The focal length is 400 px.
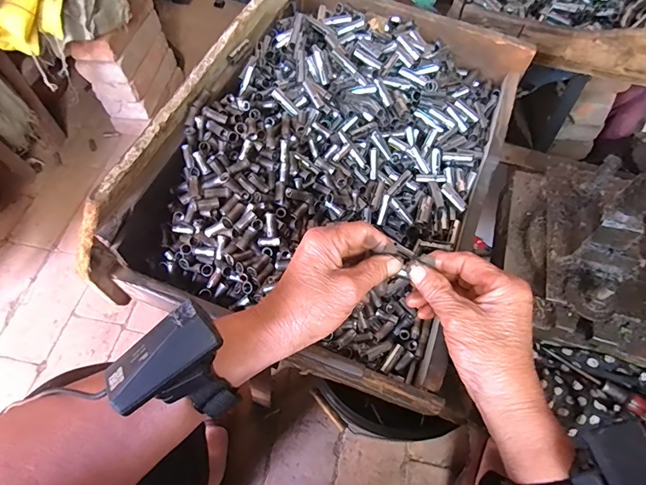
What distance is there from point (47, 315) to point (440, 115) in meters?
0.860

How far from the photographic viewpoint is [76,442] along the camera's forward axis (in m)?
0.242

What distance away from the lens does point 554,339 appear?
42.8cm

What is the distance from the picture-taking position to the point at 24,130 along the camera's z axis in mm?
970

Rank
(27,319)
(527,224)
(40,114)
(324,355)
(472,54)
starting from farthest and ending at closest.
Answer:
(40,114) → (27,319) → (472,54) → (527,224) → (324,355)

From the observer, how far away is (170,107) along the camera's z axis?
1.356 ft

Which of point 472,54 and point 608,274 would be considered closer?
point 608,274

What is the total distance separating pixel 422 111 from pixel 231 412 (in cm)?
60.4

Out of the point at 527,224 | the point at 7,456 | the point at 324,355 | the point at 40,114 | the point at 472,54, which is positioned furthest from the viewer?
the point at 40,114

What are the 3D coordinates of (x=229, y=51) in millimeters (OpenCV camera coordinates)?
(-110, -225, 473)

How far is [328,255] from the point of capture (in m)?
0.297

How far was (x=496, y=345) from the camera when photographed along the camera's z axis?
0.276 meters

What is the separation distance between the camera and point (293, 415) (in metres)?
0.757

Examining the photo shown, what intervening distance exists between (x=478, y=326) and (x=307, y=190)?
0.249 metres

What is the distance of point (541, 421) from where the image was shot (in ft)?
0.858

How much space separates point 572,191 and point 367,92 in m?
0.268

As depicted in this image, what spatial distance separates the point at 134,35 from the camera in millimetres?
967

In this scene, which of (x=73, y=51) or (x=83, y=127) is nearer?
(x=73, y=51)

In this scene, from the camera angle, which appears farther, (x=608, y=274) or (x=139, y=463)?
(x=608, y=274)

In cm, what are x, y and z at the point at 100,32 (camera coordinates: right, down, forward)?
(-47.4, -44.8, 85.5)

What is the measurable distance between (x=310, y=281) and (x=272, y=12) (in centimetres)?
41.5

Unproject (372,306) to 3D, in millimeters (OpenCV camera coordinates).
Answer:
(54, 70, 439)

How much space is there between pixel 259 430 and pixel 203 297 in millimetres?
439
